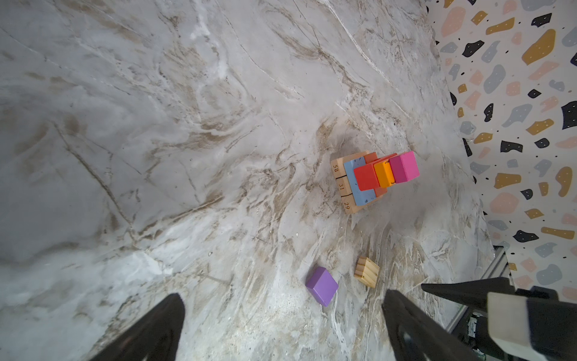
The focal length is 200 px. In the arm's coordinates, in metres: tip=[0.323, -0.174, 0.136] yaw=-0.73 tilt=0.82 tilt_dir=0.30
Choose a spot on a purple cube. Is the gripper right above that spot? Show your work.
Purple cube: at (321, 285)
Spot straight below the gripper: (220, 269)
Error right in the image ≈ 0.116 m
Error up in the image ≈ -0.023 m
Image right, in the arm's axes = (cos(yaw), sin(yaw)) = (cos(-0.73), sin(-0.73)) = (0.745, -0.667)
Image up, in the arm's axes = (-sin(yaw), cos(yaw)) = (0.667, 0.745)
Move = error right * image right + error up * image up = 0.116 * (0.745, -0.667) + (-0.023) * (0.667, 0.745) = (0.071, -0.095) m
New position = tip + move = (0.323, -0.174) + (0.071, -0.095) = (0.394, -0.269) m
Length of the move = sqrt(0.071^2 + (-0.095)^2) = 0.119 m
Lined up (within 0.02 m)? 0.119 >= 0.02, so no
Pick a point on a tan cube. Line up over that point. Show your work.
Tan cube: at (367, 269)
Spot straight below the gripper: (220, 269)
Error right in the image ≈ 0.199 m
Error up in the image ≈ -0.014 m
Image right, in the arm's axes = (cos(yaw), sin(yaw)) = (cos(-0.73), sin(-0.73)) = (0.745, -0.667)
Image up, in the arm's axes = (-sin(yaw), cos(yaw)) = (0.667, 0.745)
Move = error right * image right + error up * image up = 0.199 * (0.745, -0.667) + (-0.014) * (0.667, 0.745) = (0.139, -0.143) m
New position = tip + move = (0.323, -0.174) + (0.139, -0.143) = (0.462, -0.317) m
Length of the move = sqrt(0.139^2 + (-0.143)^2) = 0.199 m
Lined up before the move (within 0.02 m)? 0.199 >= 0.02, so no
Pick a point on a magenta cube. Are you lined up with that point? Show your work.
Magenta cube: at (403, 163)
Spot straight below the gripper: (220, 269)
Error right in the image ≈ 0.176 m
Error up in the image ≈ 0.104 m
Image right, in the arm's axes = (cos(yaw), sin(yaw)) = (cos(-0.73), sin(-0.73)) = (0.745, -0.667)
Image up, in the arm's axes = (-sin(yaw), cos(yaw)) = (0.667, 0.745)
Move = error right * image right + error up * image up = 0.176 * (0.745, -0.667) + 0.104 * (0.667, 0.745) = (0.200, -0.040) m
New position = tip + move = (0.323, -0.174) + (0.200, -0.040) = (0.523, -0.214) m
Length of the move = sqrt(0.200^2 + (-0.040)^2) = 0.204 m
Lined up (within 0.02 m)? 0.204 >= 0.02, so no
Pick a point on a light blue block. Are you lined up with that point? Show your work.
Light blue block: at (363, 196)
Spot straight below the gripper: (220, 269)
Error right in the image ≈ 0.181 m
Error up in the image ≈ 0.079 m
Image right, in the arm's axes = (cos(yaw), sin(yaw)) = (cos(-0.73), sin(-0.73)) = (0.745, -0.667)
Image up, in the arm's axes = (-sin(yaw), cos(yaw)) = (0.667, 0.745)
Move = error right * image right + error up * image up = 0.181 * (0.745, -0.667) + 0.079 * (0.667, 0.745) = (0.188, -0.062) m
New position = tip + move = (0.323, -0.174) + (0.188, -0.062) = (0.511, -0.236) m
Length of the move = sqrt(0.188^2 + (-0.062)^2) = 0.198 m
Lined up (within 0.02 m)? 0.198 >= 0.02, so no
